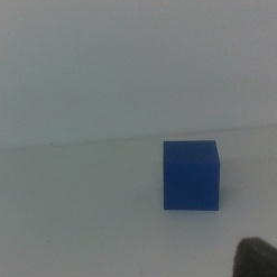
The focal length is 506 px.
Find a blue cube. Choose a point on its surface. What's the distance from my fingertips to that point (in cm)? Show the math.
Where the fingertips would meet: pixel (83, 275), depth ~ 11.9 cm
Blue cube: pixel (193, 174), depth ~ 46.9 cm
Ahead = object depth - fingertip depth = 46.9 - 11.9 = 35.0 cm
Right of the fingertips ~ 11.3 cm
Down from the fingertips ~ -0.9 cm
Distance = sqrt(ahead**2 + right**2 + down**2) = sqrt(35.0**2 + 11.3**2 + (-0.9)**2) = 36.8 cm
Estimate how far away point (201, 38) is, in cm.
60.5
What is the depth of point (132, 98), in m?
0.638
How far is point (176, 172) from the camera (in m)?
0.473
